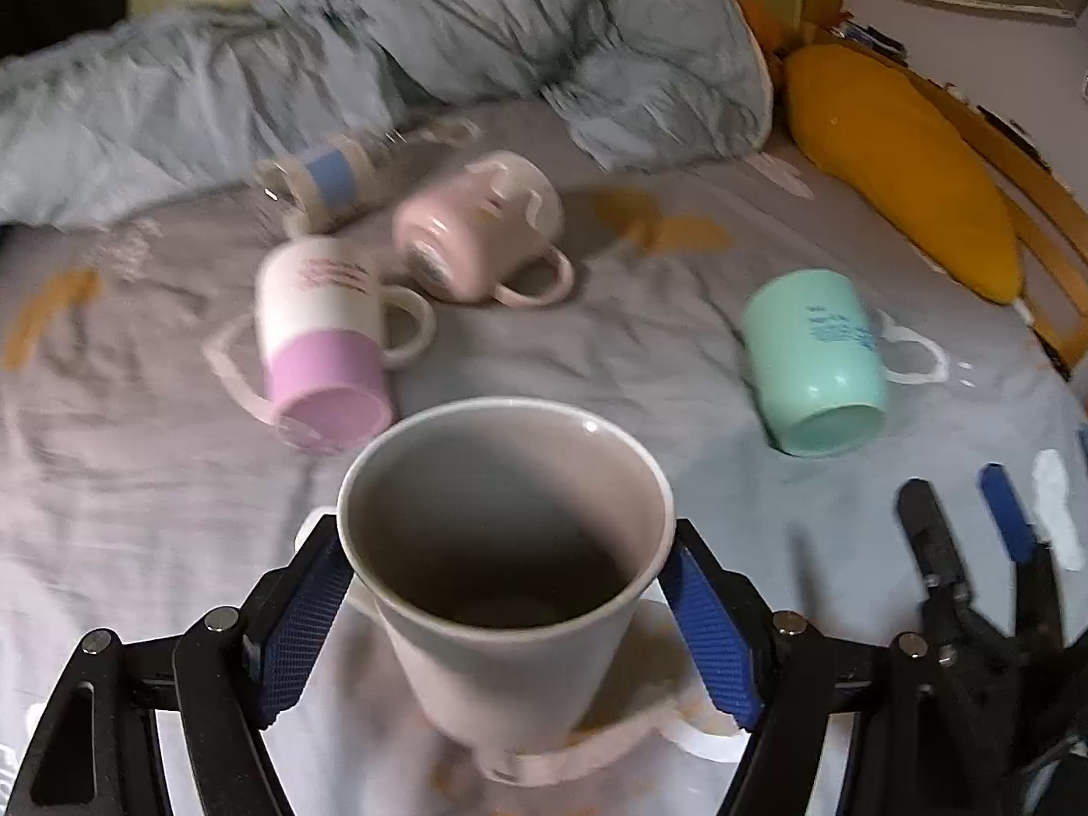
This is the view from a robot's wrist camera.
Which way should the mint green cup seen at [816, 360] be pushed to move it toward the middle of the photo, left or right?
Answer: left
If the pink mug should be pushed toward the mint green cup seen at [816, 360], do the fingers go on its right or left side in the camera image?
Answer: left
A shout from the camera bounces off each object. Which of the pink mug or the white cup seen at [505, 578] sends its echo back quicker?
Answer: the white cup
